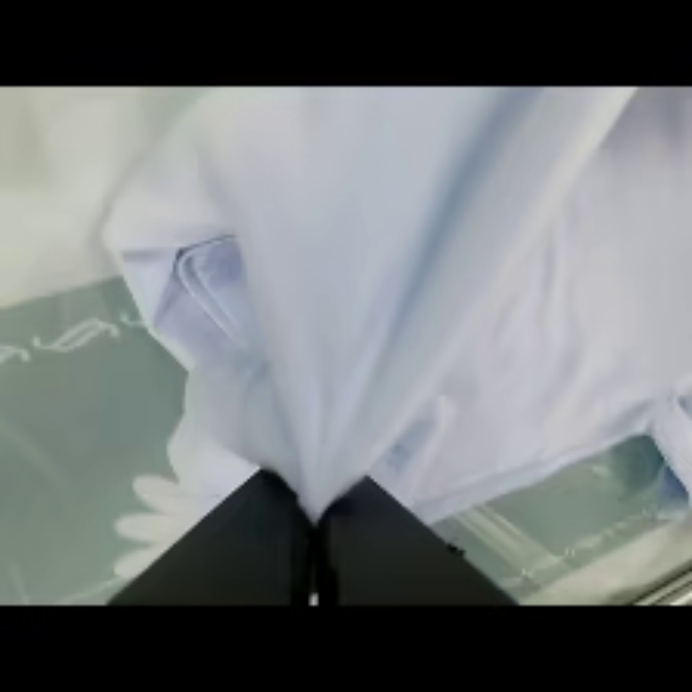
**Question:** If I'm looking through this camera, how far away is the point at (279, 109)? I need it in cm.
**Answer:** 30.1 centimetres

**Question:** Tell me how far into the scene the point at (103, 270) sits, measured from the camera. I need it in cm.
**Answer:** 29.1 centimetres

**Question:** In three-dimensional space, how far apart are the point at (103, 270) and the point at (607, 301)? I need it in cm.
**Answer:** 28.0 centimetres

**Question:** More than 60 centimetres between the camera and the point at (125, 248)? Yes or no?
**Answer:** no

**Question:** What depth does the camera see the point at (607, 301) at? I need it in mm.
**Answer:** 422 millimetres

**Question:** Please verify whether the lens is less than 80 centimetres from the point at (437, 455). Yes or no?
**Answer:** yes

